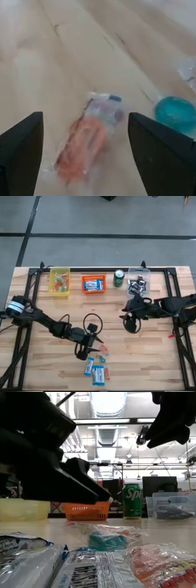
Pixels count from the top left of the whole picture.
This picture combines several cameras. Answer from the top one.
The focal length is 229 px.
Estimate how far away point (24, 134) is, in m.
0.08
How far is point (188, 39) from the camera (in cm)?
21.0
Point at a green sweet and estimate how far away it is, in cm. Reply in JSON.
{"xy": [176, 112], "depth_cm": 14.8}
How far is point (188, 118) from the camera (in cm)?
14.4
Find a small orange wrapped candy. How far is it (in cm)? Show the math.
Location: (81, 145)
Opposite edges: (70, 126), (104, 146)
Apparent size = sqrt((104 - 70)**2 + (146 - 126)**2) = 39 px
Actual size ~ 2.7 cm
Depth = focal length * actual size / apparent size = 229 * 2.7 / 39 = 15.9 cm
